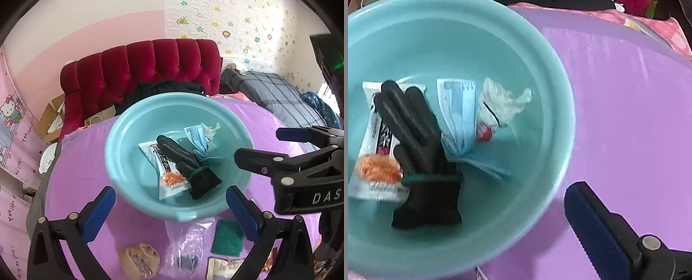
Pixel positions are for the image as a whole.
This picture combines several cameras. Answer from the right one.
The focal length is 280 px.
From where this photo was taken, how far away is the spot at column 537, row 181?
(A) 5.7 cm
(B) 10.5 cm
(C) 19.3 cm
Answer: C
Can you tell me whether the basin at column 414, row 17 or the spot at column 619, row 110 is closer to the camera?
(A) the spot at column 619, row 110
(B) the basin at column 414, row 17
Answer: B
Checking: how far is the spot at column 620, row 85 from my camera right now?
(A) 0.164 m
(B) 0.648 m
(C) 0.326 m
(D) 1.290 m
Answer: C
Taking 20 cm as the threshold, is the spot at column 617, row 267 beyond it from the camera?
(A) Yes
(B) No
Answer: B
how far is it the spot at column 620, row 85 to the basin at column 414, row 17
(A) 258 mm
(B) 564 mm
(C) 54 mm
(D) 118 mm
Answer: A
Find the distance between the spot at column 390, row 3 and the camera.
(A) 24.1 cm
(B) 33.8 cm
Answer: A
